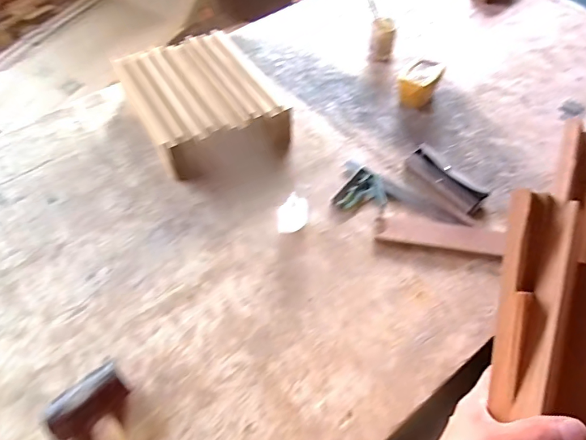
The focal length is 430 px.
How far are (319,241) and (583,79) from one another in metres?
0.79

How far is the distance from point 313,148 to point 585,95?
66.5 cm

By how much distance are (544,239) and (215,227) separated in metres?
0.55

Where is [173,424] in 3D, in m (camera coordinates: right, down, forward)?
(-0.164, 0.279, 0.590)

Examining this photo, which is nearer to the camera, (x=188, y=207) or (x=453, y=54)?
(x=188, y=207)

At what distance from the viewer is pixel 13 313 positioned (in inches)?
27.28

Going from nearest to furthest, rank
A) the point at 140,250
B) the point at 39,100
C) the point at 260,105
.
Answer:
the point at 140,250
the point at 260,105
the point at 39,100

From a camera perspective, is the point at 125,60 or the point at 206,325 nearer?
the point at 206,325

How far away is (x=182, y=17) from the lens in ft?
6.82

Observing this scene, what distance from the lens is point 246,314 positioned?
0.68 metres

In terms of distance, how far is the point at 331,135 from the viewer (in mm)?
915

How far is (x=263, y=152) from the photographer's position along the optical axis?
0.83 metres

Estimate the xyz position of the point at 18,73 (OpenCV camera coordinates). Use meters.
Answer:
(-1.170, -0.622, 1.839)

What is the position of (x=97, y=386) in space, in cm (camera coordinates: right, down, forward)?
(-25.5, 21.8, 56.3)

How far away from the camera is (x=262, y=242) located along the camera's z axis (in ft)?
2.49

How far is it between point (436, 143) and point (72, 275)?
742 millimetres

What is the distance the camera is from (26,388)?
63.1 centimetres

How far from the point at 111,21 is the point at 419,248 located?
1.93m

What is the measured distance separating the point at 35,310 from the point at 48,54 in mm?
1629

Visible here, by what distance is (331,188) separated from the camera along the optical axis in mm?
822

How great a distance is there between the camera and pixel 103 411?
1.859 feet

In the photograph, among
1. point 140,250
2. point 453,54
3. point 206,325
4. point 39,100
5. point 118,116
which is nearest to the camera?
point 206,325

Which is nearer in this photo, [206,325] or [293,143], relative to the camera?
[206,325]
